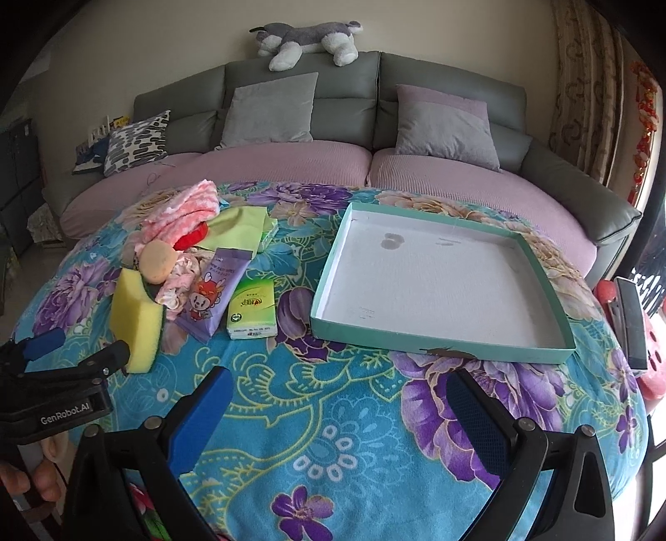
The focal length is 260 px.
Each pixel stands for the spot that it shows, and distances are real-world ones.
The Euclidean distance from pixel (x=329, y=139) to pixel (x=209, y=147) measures 24.9 inches.
The depth at pixel (x=209, y=147) is 40.5 inches.
The estimated distance from pixel (x=369, y=424) to pixel (x=516, y=341) is 7.4 inches.
